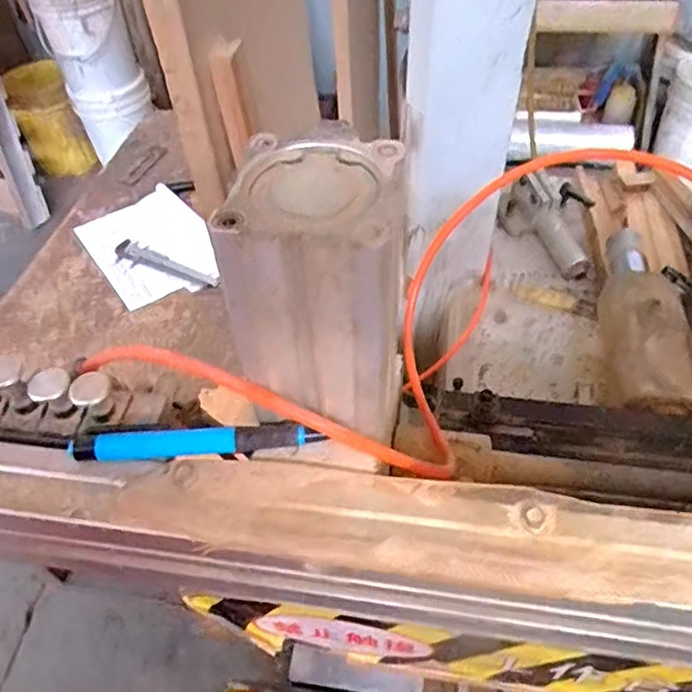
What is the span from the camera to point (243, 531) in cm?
26.7

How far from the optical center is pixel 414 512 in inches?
10.65

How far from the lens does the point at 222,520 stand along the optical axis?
26.9 cm

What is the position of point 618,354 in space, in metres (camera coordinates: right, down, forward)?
(0.268, 0.008, 0.601)

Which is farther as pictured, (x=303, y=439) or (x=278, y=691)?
(x=278, y=691)

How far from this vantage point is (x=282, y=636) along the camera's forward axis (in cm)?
37.2

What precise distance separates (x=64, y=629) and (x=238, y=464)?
131.2 centimetres

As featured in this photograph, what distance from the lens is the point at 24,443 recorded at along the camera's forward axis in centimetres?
29.8

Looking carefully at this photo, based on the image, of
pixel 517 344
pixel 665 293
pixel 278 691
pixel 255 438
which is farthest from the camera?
pixel 517 344

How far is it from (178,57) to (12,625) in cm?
155.8

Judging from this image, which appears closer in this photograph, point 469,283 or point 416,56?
point 416,56

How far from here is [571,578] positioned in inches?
9.86

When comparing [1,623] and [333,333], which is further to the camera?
[1,623]

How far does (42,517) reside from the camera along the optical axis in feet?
0.940

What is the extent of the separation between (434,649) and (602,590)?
5.27 inches

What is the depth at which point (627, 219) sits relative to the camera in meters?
0.907

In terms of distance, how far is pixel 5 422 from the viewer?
0.300 metres

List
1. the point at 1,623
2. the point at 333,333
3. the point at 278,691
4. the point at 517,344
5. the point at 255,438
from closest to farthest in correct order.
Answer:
the point at 333,333 < the point at 255,438 < the point at 278,691 < the point at 517,344 < the point at 1,623

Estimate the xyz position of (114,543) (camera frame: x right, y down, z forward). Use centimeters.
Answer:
(-11.2, 9.6, 29.6)

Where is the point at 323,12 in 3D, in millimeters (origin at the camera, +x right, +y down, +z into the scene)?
(-27, -408, 748)

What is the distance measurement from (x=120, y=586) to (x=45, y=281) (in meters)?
0.673

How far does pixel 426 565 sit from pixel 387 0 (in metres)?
0.993

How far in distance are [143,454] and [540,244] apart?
2.478ft
